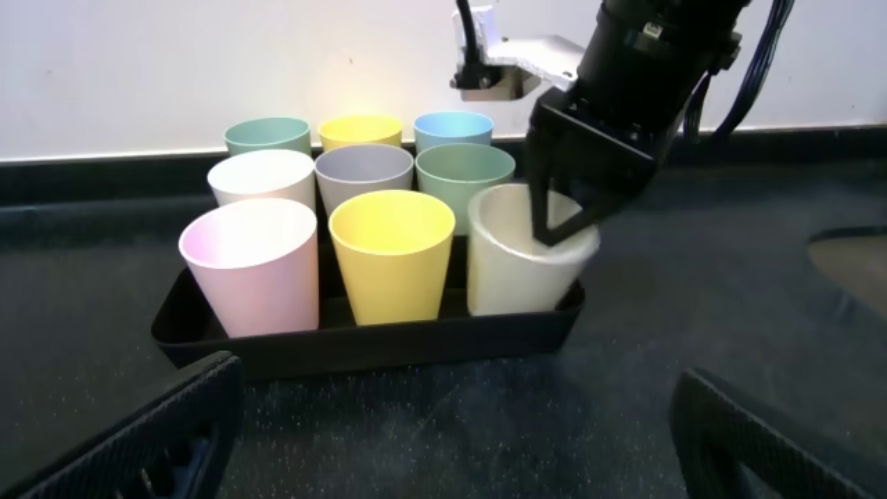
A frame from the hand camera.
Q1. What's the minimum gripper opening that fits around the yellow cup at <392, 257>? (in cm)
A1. About 6.4 cm

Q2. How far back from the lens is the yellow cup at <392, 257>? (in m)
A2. About 0.242 m

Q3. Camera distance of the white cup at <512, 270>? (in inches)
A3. About 10.3 in

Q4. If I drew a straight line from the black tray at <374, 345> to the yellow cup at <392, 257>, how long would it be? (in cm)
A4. About 6.2 cm

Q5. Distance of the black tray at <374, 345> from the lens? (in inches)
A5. About 10.6 in

